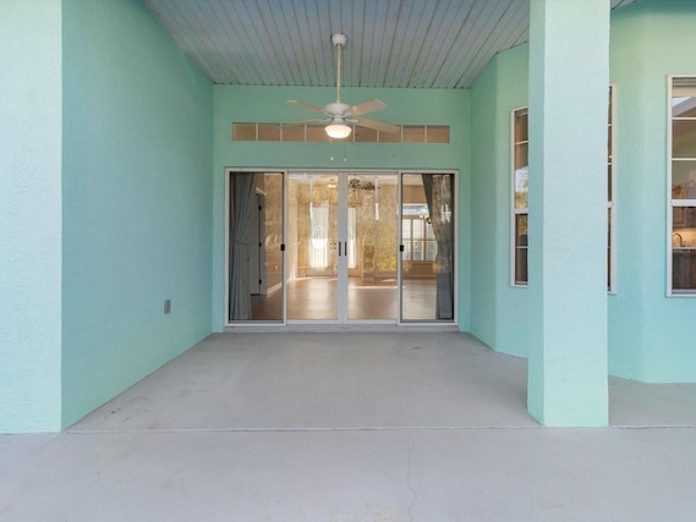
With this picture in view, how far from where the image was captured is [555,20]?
2.46 meters

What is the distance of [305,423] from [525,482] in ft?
4.40

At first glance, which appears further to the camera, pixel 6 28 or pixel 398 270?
pixel 398 270

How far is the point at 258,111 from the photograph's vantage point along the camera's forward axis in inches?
213

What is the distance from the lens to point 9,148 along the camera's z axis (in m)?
2.47

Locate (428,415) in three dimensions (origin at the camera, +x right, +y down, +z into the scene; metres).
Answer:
(0.56, 1.07, 2.69)

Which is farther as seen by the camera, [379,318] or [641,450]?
[379,318]

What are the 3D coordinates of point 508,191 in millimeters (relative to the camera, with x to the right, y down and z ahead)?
(1802, -783, 4347)

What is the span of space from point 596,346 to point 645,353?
4.22 feet

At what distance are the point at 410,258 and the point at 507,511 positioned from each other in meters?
4.03

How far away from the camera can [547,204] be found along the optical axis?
8.15 feet

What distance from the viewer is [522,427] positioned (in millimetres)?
2493

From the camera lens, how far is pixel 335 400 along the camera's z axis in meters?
2.99

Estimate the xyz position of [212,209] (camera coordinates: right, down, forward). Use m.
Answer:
(-1.85, -0.70, 5.39)

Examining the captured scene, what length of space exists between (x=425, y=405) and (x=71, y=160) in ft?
9.63

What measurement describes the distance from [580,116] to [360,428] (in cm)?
245

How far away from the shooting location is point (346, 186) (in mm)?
5604

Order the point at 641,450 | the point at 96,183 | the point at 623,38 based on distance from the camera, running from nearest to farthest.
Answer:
the point at 641,450 → the point at 96,183 → the point at 623,38

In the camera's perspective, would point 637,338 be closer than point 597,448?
No

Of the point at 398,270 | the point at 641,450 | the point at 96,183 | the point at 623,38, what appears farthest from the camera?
the point at 398,270

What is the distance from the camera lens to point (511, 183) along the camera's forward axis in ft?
14.1

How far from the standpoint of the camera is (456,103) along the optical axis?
5.37 metres

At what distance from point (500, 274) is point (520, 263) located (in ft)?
0.80
